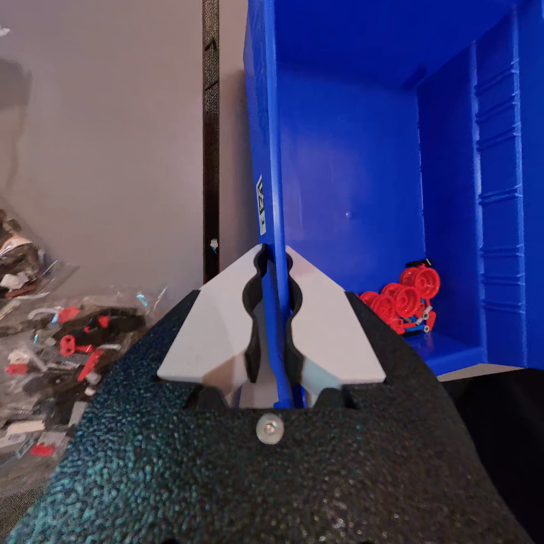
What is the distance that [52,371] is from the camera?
0.185m

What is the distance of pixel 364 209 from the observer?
22.3 cm

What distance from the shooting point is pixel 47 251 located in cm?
18.4

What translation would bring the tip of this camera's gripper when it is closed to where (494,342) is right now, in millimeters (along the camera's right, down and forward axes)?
(192, 75, 44)

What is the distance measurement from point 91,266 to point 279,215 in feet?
0.588

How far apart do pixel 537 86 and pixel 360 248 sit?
6.30 inches

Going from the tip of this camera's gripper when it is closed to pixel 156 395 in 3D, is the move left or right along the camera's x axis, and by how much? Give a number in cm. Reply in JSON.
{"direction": "left", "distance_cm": 3.0}

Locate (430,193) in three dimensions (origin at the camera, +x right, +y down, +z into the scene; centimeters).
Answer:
(16.1, -8.0, 23.2)

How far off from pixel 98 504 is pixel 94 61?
0.876ft

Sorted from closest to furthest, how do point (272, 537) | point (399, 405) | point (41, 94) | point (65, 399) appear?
point (272, 537), point (399, 405), point (41, 94), point (65, 399)

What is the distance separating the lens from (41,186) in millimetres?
178

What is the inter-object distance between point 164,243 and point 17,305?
114mm

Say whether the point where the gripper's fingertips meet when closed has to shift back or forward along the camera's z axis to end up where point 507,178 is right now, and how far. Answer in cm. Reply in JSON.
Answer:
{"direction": "forward", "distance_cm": 2.6}

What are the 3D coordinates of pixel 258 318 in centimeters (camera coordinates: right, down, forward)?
(-1.3, 4.7, 22.8)

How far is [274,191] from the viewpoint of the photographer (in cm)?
10.7

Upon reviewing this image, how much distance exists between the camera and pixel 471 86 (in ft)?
0.633

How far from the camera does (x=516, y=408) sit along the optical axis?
0.323 meters

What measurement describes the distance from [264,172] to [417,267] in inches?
7.65

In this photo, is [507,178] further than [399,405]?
Yes

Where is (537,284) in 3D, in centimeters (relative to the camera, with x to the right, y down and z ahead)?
(19.8, 1.0, 17.0)

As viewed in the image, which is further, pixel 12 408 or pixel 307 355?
pixel 12 408

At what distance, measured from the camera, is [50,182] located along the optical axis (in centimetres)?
17.9

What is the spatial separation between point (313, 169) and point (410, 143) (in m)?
0.114

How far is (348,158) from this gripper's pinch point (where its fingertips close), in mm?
134

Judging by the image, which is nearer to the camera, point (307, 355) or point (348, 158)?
point (307, 355)

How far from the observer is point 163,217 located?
7.94 inches

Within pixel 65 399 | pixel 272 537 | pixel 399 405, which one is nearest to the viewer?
pixel 272 537
